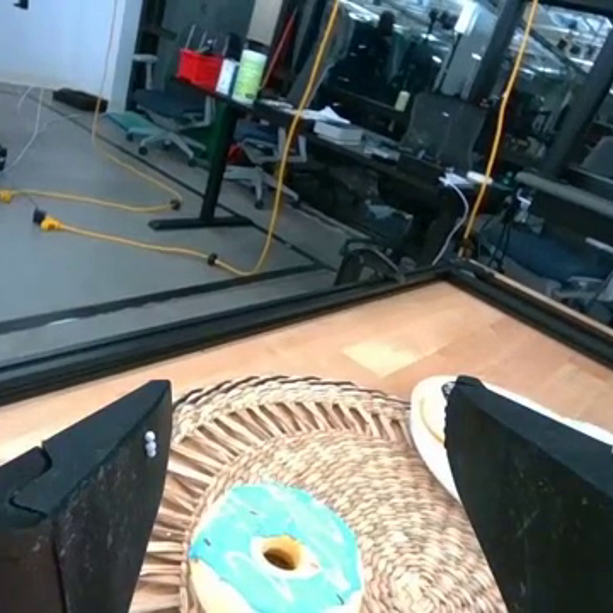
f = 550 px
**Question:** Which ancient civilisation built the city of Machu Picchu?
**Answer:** The Inca civilisation

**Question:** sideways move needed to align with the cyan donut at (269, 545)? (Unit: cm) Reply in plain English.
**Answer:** Lining my fingers up with the cyan donut at (269, 545) takes a sideways move of 0.6 centimeters to the left.

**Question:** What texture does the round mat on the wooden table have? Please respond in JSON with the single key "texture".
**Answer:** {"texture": "woven"}

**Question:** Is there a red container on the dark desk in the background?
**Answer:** Yes, a red container is on the dark desk in the background.

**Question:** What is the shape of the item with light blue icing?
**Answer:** A ring

